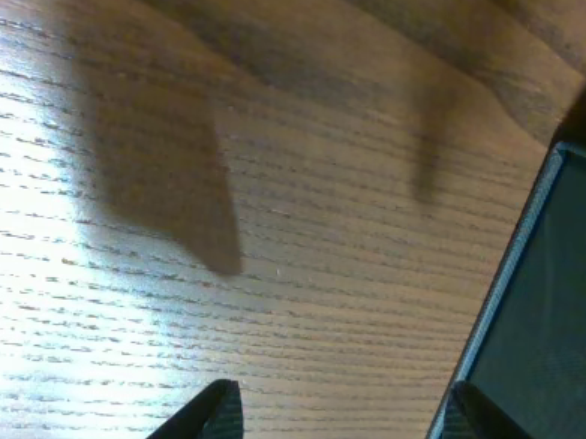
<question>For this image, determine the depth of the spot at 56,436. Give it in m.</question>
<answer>0.120 meters</answer>
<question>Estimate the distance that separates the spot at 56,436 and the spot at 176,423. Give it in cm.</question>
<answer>6.4 centimeters</answer>
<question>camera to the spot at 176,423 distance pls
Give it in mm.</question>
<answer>74 millimeters</answer>
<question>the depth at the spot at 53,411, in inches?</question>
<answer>4.6 inches</answer>
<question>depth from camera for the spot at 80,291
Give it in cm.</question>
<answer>10.6 centimeters</answer>
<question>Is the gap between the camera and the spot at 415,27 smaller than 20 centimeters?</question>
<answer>yep</answer>
